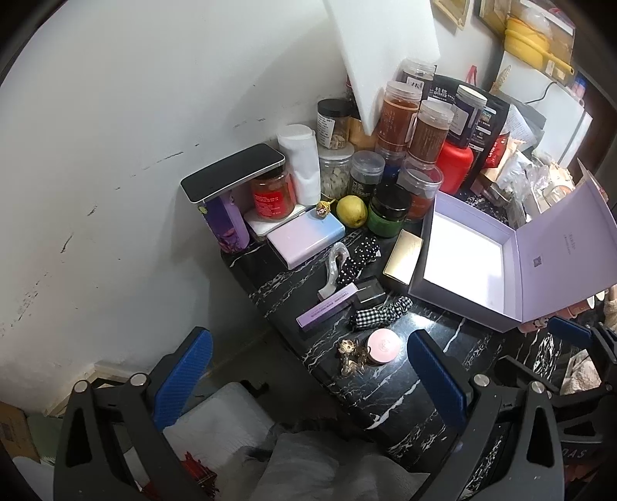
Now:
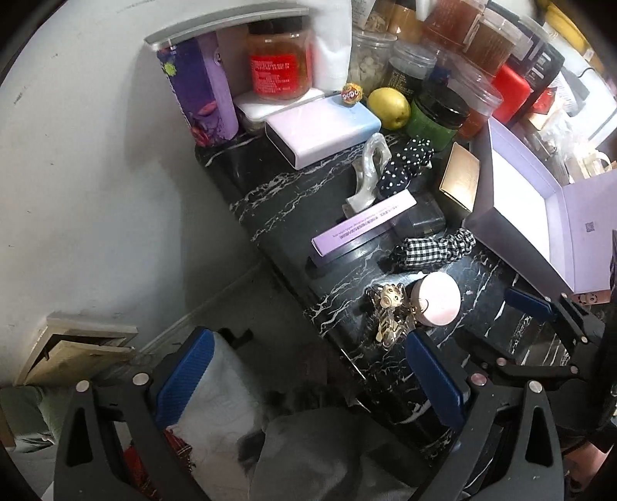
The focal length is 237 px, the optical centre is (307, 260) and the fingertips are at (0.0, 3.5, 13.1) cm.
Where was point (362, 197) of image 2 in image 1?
[327, 289]
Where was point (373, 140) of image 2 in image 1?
[335, 248]
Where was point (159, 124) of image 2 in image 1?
[193, 234]
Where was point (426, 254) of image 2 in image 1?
[370, 319]
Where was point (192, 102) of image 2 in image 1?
[218, 228]
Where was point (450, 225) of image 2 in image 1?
[398, 294]
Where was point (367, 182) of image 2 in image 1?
[331, 278]
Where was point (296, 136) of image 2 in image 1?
[286, 249]
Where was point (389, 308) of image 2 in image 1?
[345, 353]
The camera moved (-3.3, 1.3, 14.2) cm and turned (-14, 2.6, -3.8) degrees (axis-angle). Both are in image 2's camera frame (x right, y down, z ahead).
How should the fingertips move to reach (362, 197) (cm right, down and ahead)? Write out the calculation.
Same point in image 1: (327, 289)
Lens distortion: small
Corrected for the turn = (327, 289) rotated by (14, -2.6, 3.8) degrees = (316, 232)
Parallax in x = 316 − 362 = -46 px
Pixels from centre = 316 − 307 = 9 px
Depth = (focal length × move right − pixels from centre × move ahead) ÷ parallax = (237 × (-3.3) − 9 × 14.2) ÷ (-46) = (-782.1 − 127.8) ÷ (-46) = -909.9 ÷ (-46) = 19.8 cm
Right of the camera ≈ 4.8 cm
Down from the camera ≈ -5.5 cm
From the fingertips = (right, down, depth) − fingertips = (4.8, -5.5, 19.8) − (0.0, 3.5, 13.1) = (4.8, -9.0, 6.7) cm
Between the fingers? no
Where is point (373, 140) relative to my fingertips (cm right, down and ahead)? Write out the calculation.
Same point in image 1: (335, 248)
Lens distortion: too large to triangulate
Depth by eye ≈ 19.8 cm
Right of the camera ≈ 6.3 cm
Down from the camera ≈ -11.4 cm
From the fingertips = (right, down, depth) − fingertips = (6.3, -11.4, 19.8) − (0.0, 3.5, 13.1) = (6.3, -14.9, 6.7) cm
Between the fingers? no
